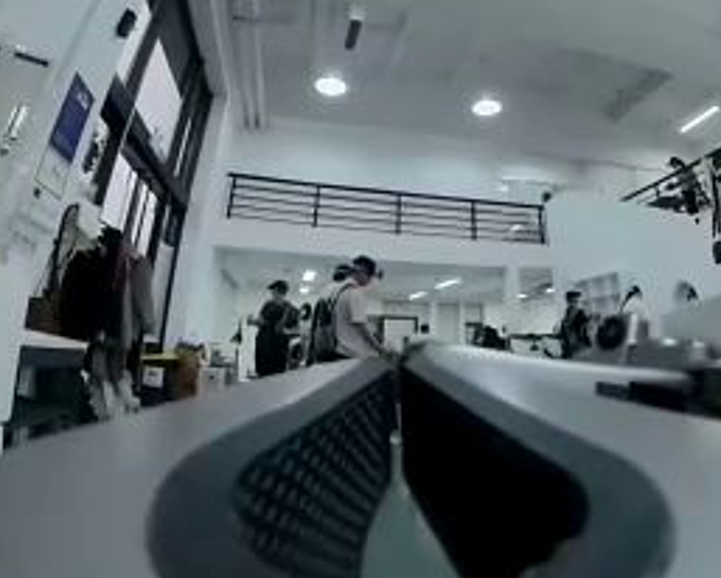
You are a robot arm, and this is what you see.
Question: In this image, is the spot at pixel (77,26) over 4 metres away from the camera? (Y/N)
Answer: N

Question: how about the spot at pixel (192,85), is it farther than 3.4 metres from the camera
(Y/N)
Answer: Y

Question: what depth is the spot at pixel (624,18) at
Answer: 1.62 metres

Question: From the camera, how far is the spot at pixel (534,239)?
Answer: 6.33 metres

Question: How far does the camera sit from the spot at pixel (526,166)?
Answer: 6.05 metres

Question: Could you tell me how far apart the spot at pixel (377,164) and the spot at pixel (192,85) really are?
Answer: 2.80 metres

